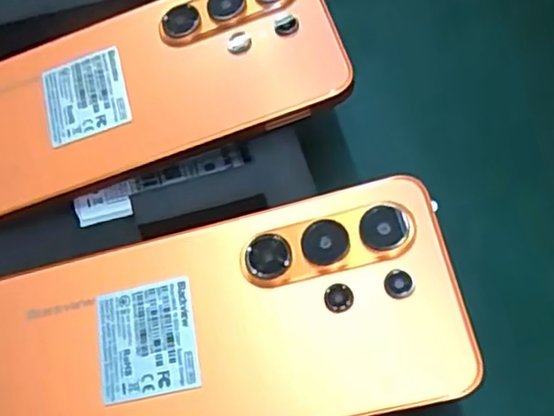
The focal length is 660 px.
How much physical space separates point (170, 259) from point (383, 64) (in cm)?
15.3

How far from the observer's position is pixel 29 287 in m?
0.24

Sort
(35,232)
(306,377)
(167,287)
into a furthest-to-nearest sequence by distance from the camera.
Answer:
(35,232)
(167,287)
(306,377)

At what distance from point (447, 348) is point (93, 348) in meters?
0.12

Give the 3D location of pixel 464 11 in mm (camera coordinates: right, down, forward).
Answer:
(92, -97, 345)

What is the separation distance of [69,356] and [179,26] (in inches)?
5.56

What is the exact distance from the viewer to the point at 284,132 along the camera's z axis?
263mm

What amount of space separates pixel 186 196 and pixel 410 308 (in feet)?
0.32

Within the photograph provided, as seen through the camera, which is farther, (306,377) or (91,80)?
(91,80)

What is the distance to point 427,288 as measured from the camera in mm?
215

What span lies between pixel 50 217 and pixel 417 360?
159 mm

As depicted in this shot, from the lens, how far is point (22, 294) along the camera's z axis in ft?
0.79

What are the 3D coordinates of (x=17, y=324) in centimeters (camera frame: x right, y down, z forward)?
(-9.6, 4.3, 23.8)

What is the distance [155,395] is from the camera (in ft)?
0.71

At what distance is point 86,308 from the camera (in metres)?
0.23

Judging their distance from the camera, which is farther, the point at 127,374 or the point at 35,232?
the point at 35,232

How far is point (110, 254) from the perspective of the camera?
0.24 metres

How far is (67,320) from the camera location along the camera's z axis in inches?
9.21

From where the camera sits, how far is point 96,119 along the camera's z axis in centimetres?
26.8

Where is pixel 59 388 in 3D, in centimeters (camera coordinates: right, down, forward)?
(-7.6, 6.3, 22.3)

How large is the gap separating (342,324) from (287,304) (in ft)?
0.06

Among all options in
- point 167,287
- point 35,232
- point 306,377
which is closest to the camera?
point 306,377

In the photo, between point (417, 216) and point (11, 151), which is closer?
point (417, 216)
